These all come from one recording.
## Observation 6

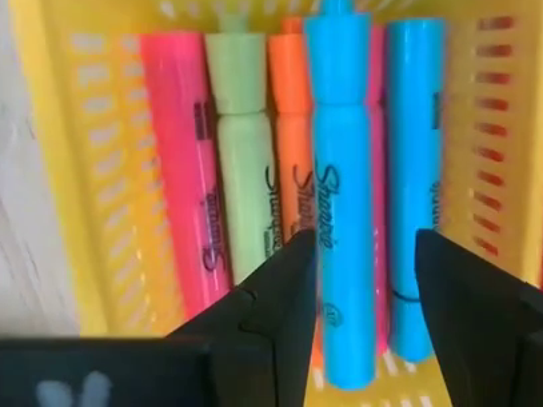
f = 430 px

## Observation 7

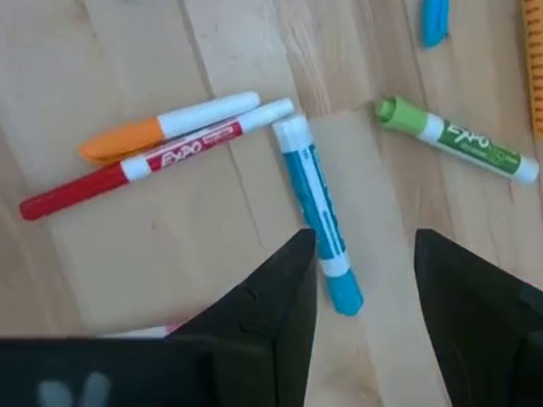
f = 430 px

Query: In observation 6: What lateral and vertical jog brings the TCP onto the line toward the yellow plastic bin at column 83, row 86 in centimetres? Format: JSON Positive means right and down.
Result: {"right_cm": -6.3, "down_cm": -4.0}
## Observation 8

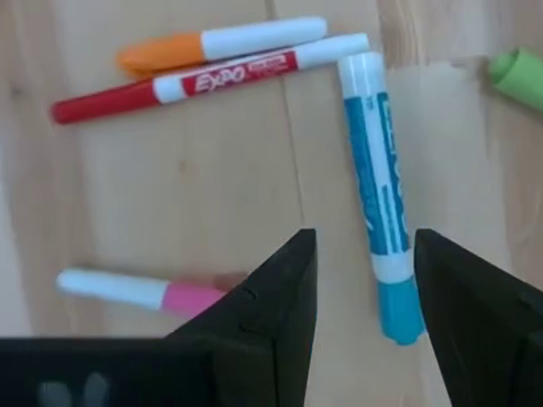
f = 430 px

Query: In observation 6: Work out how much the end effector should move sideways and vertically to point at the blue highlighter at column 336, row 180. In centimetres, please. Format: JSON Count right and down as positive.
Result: {"right_cm": -0.7, "down_cm": -0.9}
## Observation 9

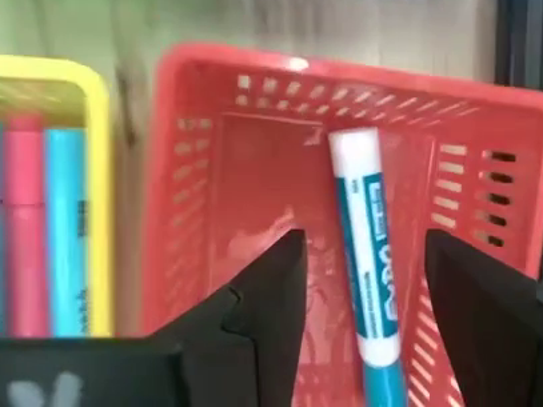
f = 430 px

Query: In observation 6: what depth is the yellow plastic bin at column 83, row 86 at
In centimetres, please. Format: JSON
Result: {"estimate_cm": 9.4}
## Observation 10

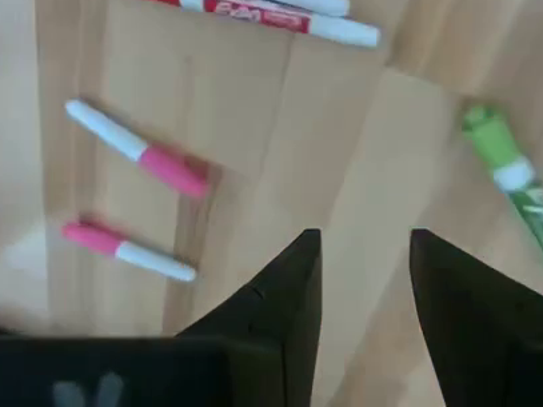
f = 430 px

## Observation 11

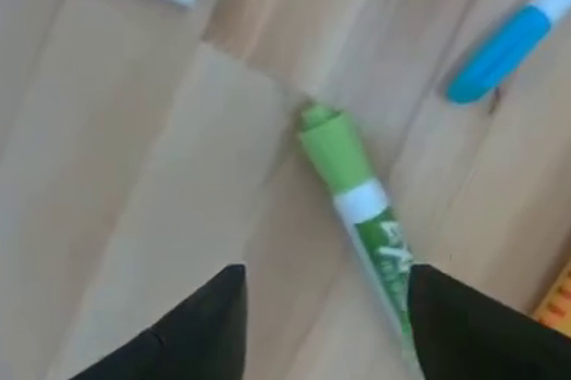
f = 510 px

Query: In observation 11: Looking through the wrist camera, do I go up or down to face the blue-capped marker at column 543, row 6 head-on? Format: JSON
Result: {"estimate": "up"}
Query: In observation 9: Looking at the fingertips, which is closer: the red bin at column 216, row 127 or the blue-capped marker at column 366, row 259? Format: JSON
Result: {"estimate": "blue-capped marker"}
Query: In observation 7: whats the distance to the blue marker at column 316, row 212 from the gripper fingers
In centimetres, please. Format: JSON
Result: {"estimate_cm": 12.7}
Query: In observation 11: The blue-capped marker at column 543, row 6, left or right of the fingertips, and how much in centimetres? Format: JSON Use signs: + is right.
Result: {"right_cm": 7.6}
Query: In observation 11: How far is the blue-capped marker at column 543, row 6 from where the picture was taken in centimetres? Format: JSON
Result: {"estimate_cm": 16.5}
